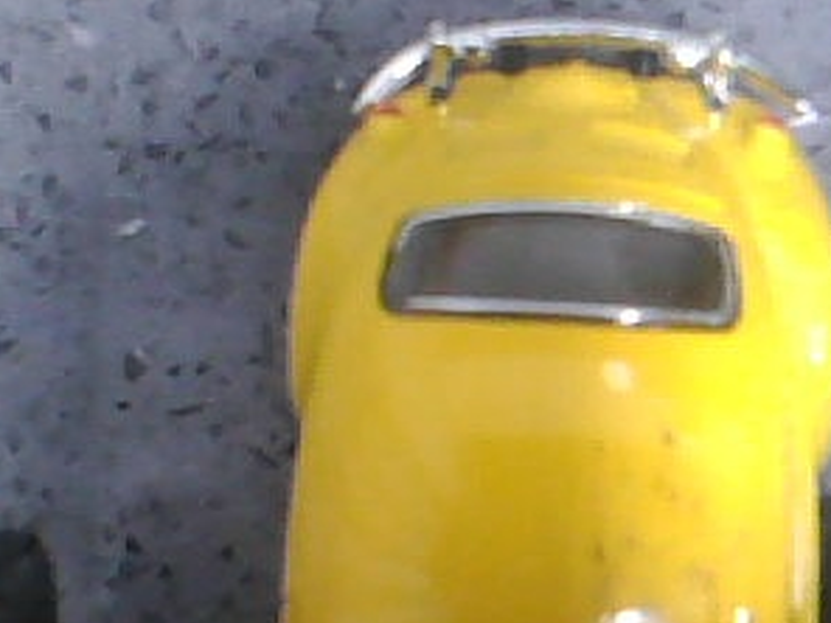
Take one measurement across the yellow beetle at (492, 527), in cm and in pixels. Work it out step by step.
Real size ≈ 3.4 cm
Edge pixels: (290, 517), (814, 544)
Size in the image = √((814 − 290)² + (544 − 517)²) = 525 px
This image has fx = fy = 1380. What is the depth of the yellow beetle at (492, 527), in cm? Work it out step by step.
Depth = focal length × real size ÷ size in the image = 1380 × 3.4 ÷ 525 = 8.9 cm
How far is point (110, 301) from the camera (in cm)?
13.2
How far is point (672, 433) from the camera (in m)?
0.087
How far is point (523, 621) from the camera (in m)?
0.086
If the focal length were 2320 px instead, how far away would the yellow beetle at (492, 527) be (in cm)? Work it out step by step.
Depth = focal length × real size ÷ size in the image = 2320 × 3.4 ÷ 525 = 15.0 cm
